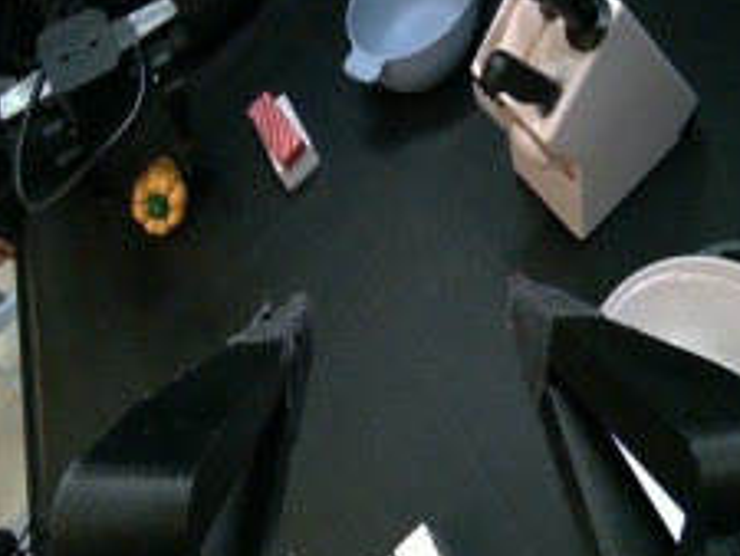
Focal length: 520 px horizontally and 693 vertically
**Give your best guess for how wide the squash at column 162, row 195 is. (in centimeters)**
4.9cm

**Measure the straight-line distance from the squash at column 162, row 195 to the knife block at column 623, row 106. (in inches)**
15.8in

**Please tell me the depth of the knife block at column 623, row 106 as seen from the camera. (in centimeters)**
30.5cm

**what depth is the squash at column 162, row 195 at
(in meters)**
0.490m

